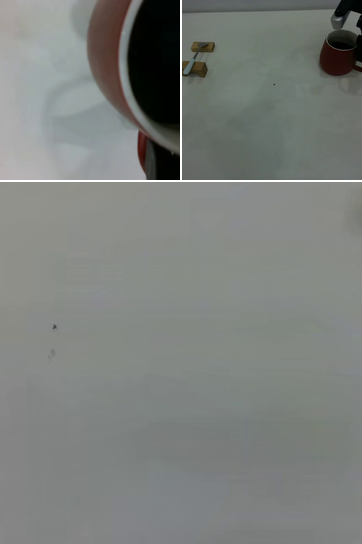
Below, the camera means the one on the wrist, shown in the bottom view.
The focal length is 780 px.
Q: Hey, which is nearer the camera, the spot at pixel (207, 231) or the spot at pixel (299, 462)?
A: the spot at pixel (299, 462)
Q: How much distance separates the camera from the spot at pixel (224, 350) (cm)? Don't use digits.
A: fifty-five centimetres
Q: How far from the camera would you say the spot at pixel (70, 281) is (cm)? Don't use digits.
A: fifty-nine centimetres
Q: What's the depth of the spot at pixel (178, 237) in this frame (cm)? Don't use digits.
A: sixty centimetres
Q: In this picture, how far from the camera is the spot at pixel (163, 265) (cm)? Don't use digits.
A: fifty-nine centimetres
